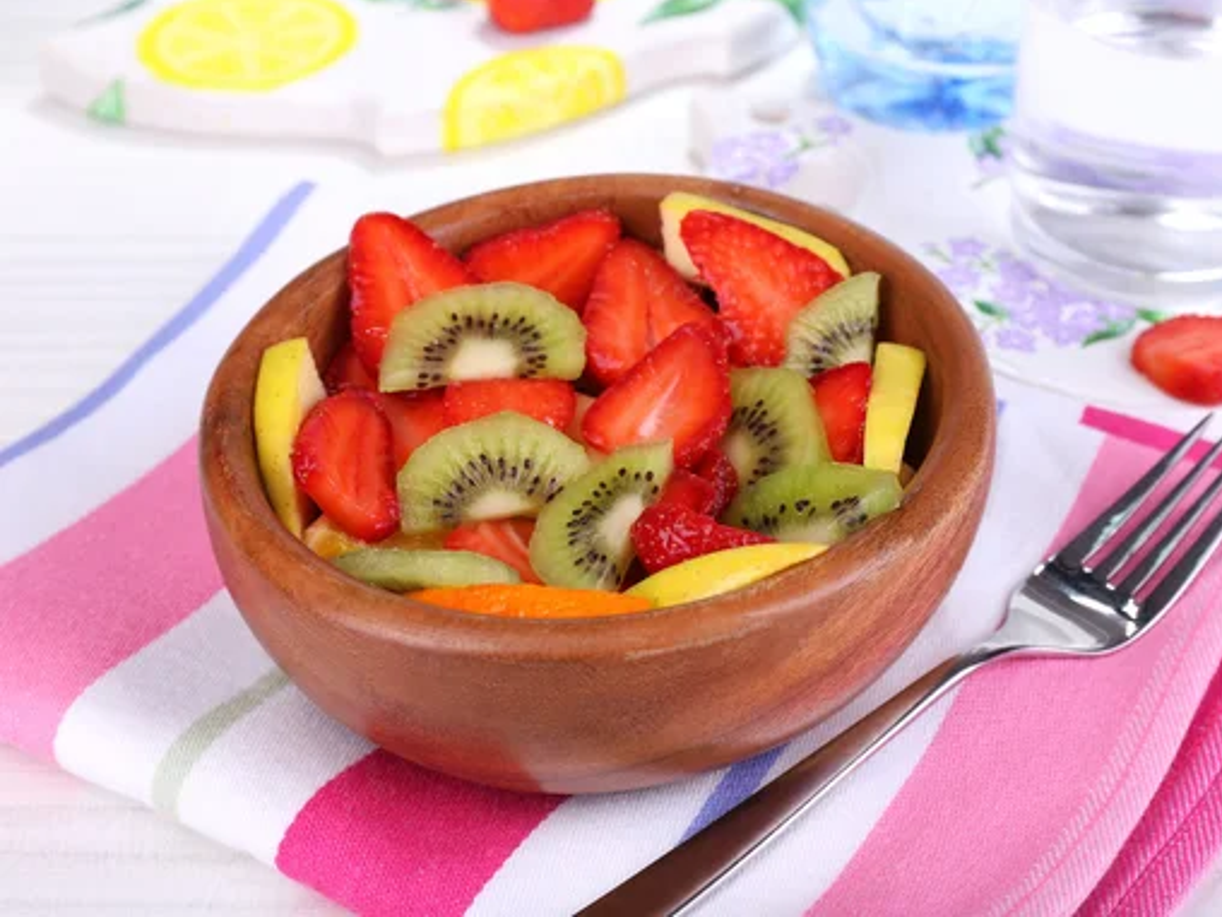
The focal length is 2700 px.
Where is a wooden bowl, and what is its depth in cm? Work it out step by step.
Position in the image: (619, 660)
Edges: (236, 602), (980, 509)
Size in the image = √((980 - 236)² + (602 - 509)²) = 750 px
Real size ≈ 14.7 cm
Depth = focal length · real size / size in the image = 2700 · 14.7 / 750 = 52.9 cm
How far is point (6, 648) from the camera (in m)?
0.589
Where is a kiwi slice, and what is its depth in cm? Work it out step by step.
Position in the image: (482, 338)
Edges: (386, 347), (580, 328)
Size in the image = √((580 - 386)² + (347 - 328)²) = 195 px
Real size ≈ 4.4 cm
Depth = focal length · real size / size in the image = 2700 · 4.4 / 195 = 60.9 cm
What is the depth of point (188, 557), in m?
0.624
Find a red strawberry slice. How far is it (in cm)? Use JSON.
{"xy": [1218, 352], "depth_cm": 71.0}
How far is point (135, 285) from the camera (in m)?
0.781
